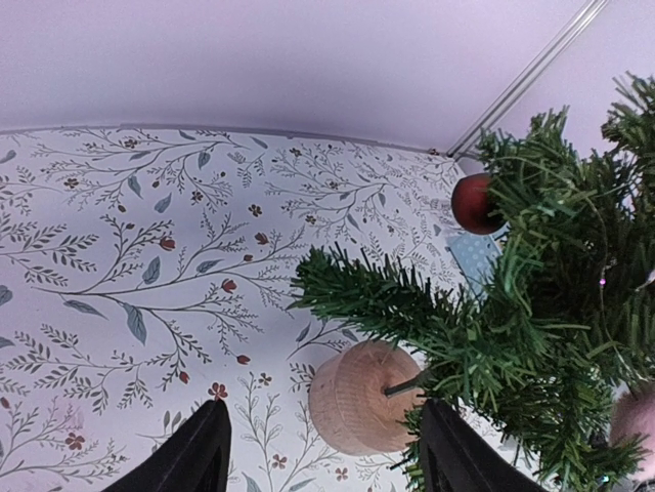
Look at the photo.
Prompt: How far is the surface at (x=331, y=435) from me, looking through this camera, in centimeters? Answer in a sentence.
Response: I'd say 27.3 centimetres.

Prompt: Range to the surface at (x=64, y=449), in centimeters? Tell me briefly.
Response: Estimated at 17.5 centimetres.

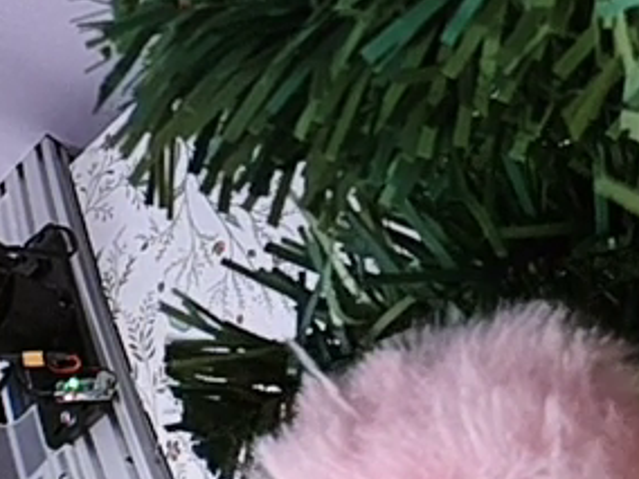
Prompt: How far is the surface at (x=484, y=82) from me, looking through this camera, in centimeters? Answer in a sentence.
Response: I'd say 8.7 centimetres.

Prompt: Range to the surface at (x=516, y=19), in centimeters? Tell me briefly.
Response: Estimated at 8.2 centimetres.

